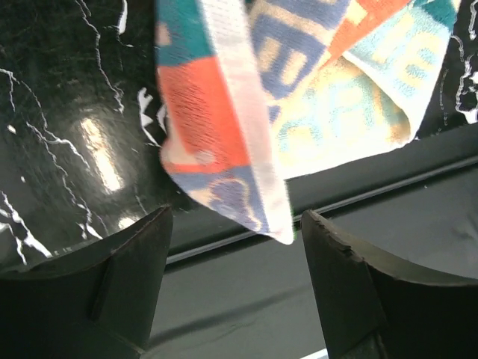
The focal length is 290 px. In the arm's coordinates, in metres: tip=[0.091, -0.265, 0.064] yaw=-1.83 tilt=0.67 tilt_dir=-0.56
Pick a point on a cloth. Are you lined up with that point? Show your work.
Cloth: at (263, 116)
Going straight down, the gripper lands at: (228, 206)
Offset right in the image ≈ 0.011 m
Offset up in the image ≈ 0.052 m
Image right, in the arm's axes = (cos(yaw), sin(yaw)) = (cos(-1.83), sin(-1.83)) = (-0.256, -0.967)
Image up, in the arm's axes = (-sin(yaw), cos(yaw)) = (0.967, -0.256)
Move = offset right × image right + offset up × image up = 0.011 × (-0.256, -0.967) + 0.052 × (0.967, -0.256) = (0.047, -0.024) m
Goal = tip + move = (0.091, -0.265) + (0.047, -0.024) = (0.138, -0.289) m
Length of the move = √(0.047² + (-0.024)²) = 0.053 m
Lined up (within 0.02 m)? 0.053 ≥ 0.02, so no
